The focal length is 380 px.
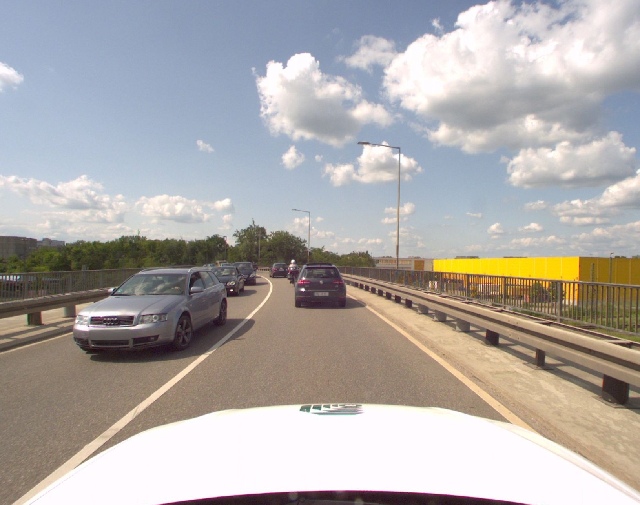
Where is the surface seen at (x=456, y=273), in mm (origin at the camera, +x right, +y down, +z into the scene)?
(5261, 782, 14497)

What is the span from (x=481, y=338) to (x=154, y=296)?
610cm

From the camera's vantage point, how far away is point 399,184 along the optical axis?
23.5m

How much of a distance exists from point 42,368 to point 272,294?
41.6 feet

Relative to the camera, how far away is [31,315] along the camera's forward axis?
886cm

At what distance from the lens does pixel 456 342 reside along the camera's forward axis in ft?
22.1

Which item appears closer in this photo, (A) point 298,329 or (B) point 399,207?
(A) point 298,329

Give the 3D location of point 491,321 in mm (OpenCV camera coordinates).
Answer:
(2687, 1056, 5860)

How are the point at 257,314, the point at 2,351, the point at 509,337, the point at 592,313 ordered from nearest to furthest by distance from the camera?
the point at 509,337 < the point at 2,351 < the point at 592,313 < the point at 257,314

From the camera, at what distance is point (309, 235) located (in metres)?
53.2

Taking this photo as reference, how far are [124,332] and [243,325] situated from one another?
399cm

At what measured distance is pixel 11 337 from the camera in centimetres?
791

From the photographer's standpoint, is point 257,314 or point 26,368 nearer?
point 26,368

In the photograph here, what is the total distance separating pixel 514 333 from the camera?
5.06 meters

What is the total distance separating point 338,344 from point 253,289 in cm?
1519

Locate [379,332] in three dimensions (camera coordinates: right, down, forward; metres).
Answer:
(1.32, 1.72, 8.29)

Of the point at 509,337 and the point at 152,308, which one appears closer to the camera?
the point at 509,337

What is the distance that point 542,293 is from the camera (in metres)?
9.34

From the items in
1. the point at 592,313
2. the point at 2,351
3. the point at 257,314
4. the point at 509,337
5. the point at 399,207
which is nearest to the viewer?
the point at 509,337

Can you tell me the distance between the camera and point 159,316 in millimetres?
6423

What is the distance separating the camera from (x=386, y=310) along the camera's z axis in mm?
11328

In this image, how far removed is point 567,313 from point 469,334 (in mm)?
2734

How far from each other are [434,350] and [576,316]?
4025 mm
